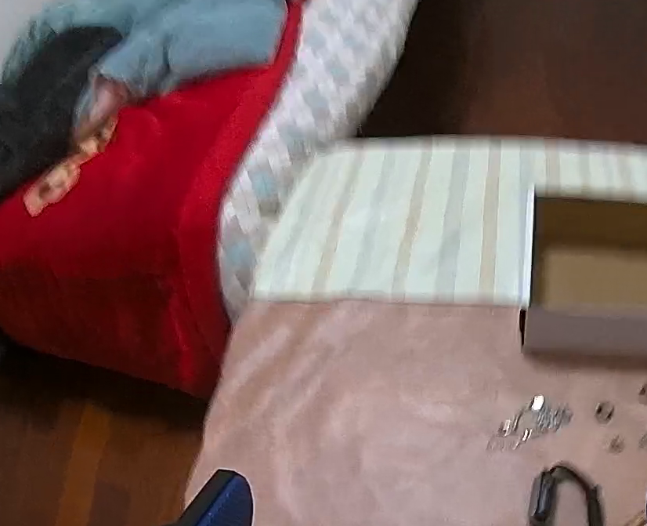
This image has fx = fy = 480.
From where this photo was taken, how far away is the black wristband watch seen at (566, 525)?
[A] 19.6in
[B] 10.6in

[B]

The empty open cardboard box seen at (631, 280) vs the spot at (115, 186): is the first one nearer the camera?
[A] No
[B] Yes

[B]

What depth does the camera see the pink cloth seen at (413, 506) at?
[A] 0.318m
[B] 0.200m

[A]

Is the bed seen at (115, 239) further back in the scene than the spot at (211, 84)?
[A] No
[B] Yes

[A]

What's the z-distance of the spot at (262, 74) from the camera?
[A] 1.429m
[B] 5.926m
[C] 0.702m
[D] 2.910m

[C]

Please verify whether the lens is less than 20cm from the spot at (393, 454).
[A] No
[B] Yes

[A]

